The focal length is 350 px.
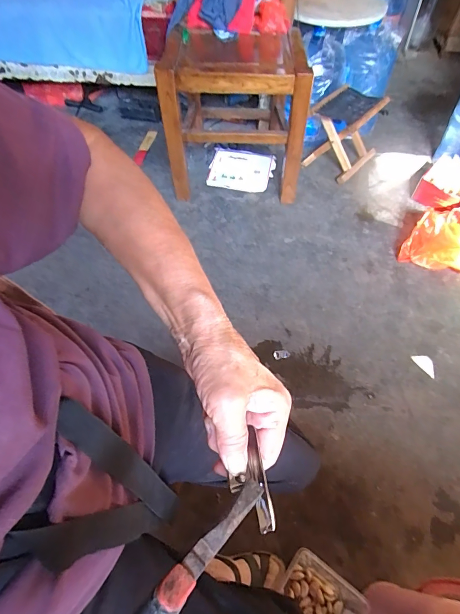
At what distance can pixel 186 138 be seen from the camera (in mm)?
1235

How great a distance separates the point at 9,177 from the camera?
229mm

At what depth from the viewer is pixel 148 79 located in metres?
1.446

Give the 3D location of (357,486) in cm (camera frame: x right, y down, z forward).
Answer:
(32.7, 45.8, 83.7)

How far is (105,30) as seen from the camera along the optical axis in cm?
134.0

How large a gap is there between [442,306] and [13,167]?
1237 mm

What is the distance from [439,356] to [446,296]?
0.256 meters

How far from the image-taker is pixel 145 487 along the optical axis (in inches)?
14.01

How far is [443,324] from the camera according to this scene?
1076 mm

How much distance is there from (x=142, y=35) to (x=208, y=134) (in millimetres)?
487

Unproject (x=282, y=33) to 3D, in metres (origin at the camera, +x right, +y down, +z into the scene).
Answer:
(0.190, -0.950, 1.250)

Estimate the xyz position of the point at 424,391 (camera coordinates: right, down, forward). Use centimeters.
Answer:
(55.8, 24.5, 94.4)

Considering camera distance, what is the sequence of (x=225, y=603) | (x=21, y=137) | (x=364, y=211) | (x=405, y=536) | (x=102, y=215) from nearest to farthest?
(x=21, y=137), (x=102, y=215), (x=225, y=603), (x=405, y=536), (x=364, y=211)

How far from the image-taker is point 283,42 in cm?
125.4

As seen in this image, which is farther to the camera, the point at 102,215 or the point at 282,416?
the point at 102,215

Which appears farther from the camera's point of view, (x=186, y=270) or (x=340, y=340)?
(x=340, y=340)

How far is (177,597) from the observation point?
0.171 meters

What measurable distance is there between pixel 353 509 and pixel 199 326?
808mm

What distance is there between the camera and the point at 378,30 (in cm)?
137.1

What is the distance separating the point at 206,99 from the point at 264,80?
0.882m

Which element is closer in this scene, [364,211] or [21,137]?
[21,137]

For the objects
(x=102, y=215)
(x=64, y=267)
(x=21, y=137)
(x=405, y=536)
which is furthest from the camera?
(x=64, y=267)

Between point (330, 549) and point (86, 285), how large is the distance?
3.414 ft
